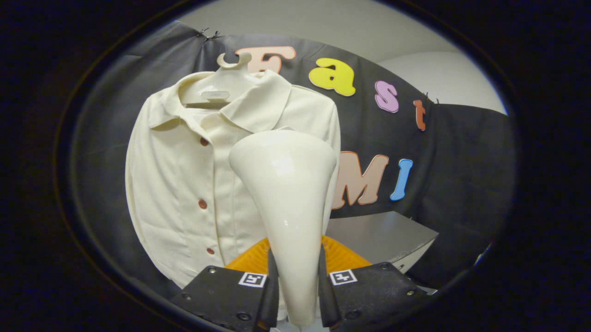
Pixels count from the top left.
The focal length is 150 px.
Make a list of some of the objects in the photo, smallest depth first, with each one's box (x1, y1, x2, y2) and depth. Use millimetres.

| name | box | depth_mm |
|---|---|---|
| white clothes hanger | [179, 53, 260, 108] | 190 |
| yellow letter | [309, 58, 356, 96] | 559 |
| pink letter | [375, 81, 399, 113] | 652 |
| orange letter | [332, 151, 389, 209] | 705 |
| orange letter | [413, 100, 426, 131] | 742 |
| blue letter | [390, 159, 413, 201] | 767 |

